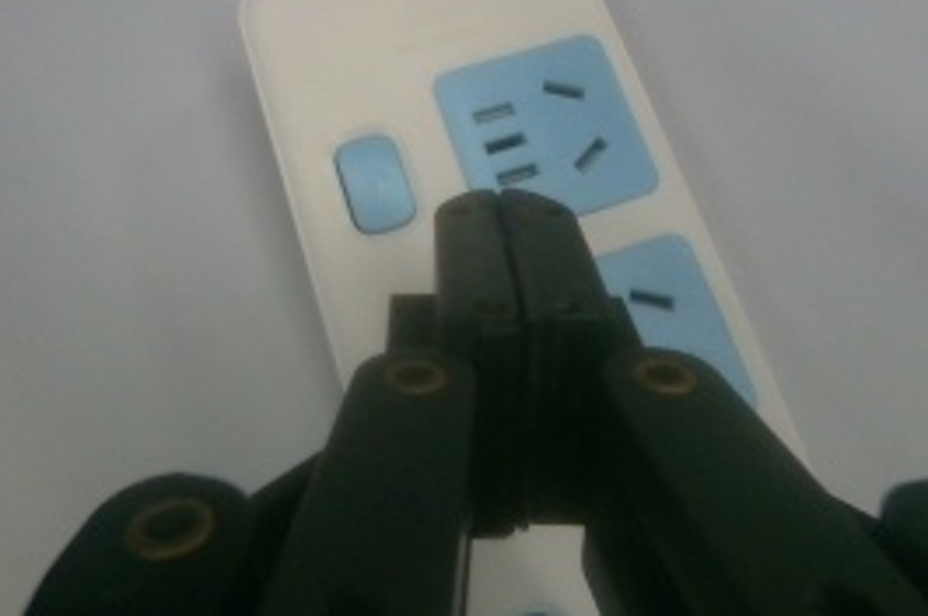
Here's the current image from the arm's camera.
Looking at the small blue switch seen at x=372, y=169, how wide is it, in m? About 0.011 m
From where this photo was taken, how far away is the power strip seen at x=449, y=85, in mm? About 144 mm
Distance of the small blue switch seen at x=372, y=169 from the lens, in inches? About 5.4 in
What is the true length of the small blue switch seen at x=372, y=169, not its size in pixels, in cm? About 1.8 cm
